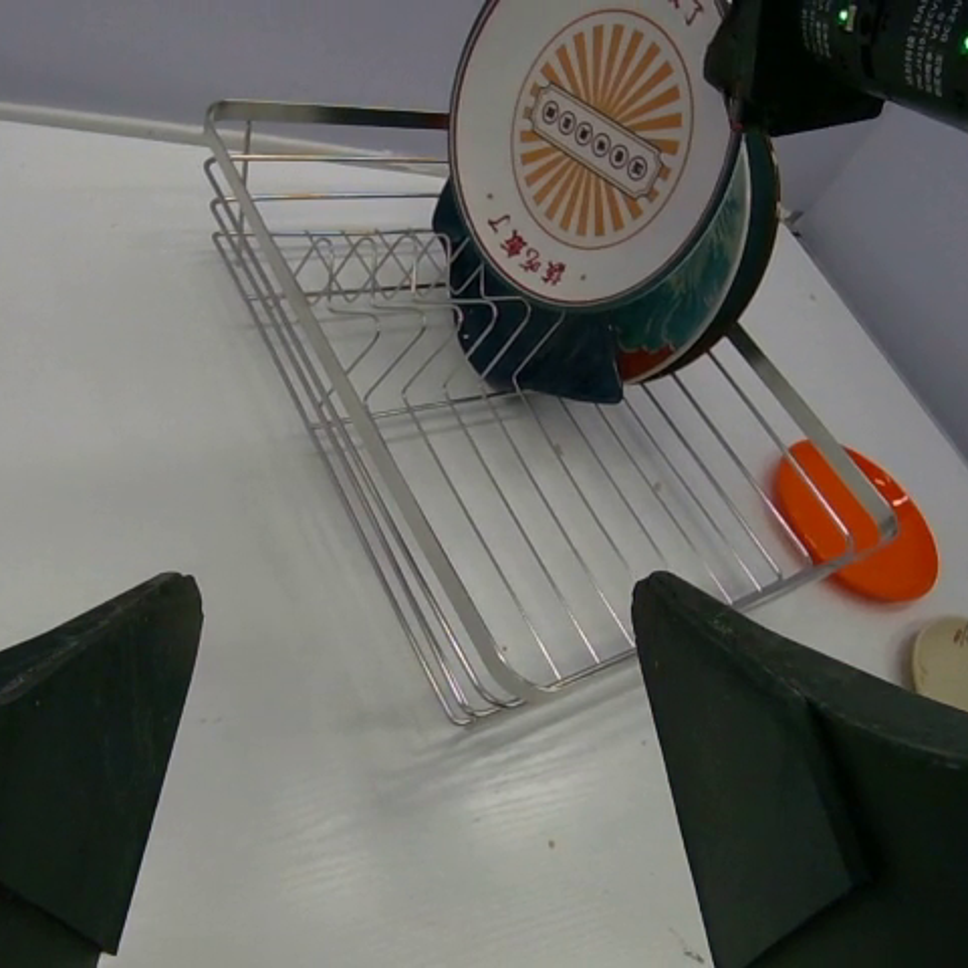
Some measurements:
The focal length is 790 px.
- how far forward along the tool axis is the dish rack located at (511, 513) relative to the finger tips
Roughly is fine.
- 23 centimeters
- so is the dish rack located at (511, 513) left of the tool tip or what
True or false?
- false
